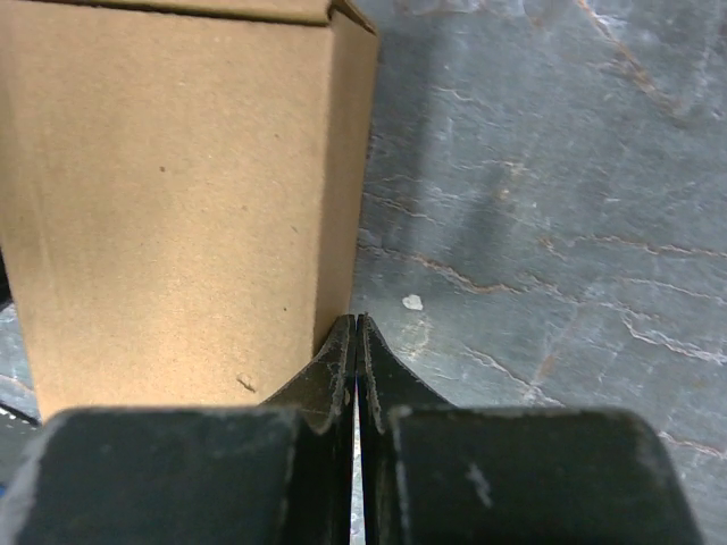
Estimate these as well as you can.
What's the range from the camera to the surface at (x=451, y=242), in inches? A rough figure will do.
6 in.

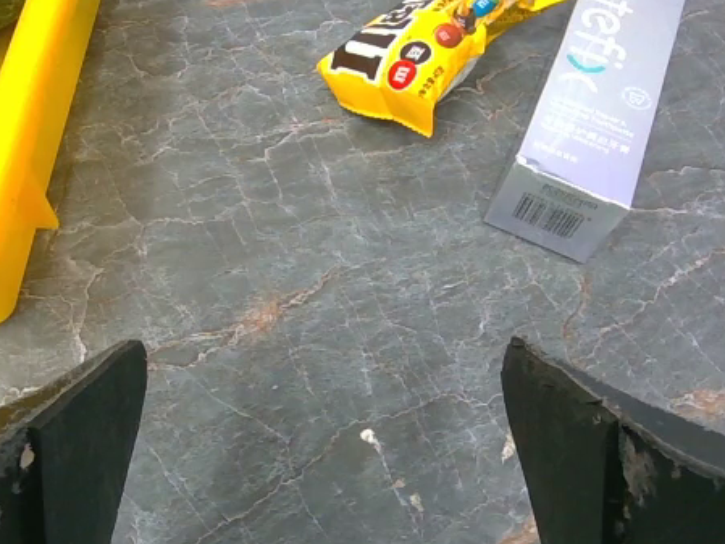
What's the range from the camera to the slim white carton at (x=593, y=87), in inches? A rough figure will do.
10 in.

